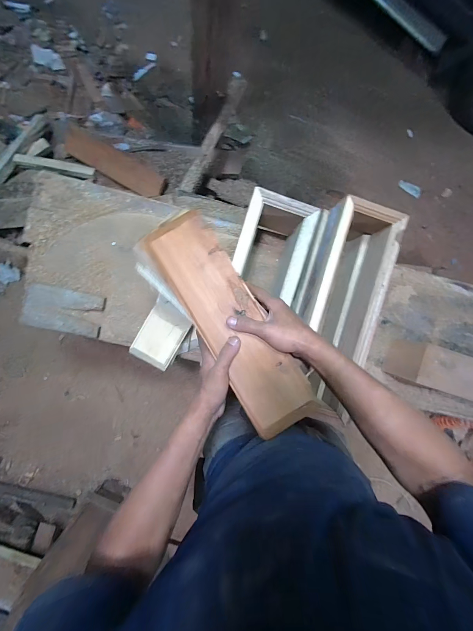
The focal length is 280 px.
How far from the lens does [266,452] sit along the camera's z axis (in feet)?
1.408

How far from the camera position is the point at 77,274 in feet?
2.586

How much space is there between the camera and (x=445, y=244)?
1.822m

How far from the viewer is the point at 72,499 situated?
1359 millimetres

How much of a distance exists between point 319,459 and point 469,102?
234.9cm

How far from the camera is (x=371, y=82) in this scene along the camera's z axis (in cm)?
165.9

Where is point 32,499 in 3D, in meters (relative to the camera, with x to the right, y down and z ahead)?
(-0.959, 0.868, 1.312)

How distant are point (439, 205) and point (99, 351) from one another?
2.239m

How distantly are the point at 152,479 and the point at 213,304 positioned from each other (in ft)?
0.876

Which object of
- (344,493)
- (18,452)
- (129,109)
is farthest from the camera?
(129,109)

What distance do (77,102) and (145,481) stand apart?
1.745 meters

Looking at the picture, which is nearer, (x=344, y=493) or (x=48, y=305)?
(x=344, y=493)

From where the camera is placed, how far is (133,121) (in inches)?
57.93

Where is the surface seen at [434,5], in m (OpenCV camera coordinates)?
(1.037, -1.622, 1.458)

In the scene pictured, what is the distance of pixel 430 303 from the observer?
2.865ft

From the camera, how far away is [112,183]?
117.3 cm

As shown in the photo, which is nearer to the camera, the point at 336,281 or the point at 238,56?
the point at 336,281

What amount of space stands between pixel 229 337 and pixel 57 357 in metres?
1.250

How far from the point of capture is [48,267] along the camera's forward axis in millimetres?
788

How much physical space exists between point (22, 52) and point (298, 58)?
1.380 m

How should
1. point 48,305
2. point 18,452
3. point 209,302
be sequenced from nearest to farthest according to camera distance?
point 209,302 < point 48,305 < point 18,452

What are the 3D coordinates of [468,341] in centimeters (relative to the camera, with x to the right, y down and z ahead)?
(73.1, 8.3, 87.7)

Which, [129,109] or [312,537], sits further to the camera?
[129,109]
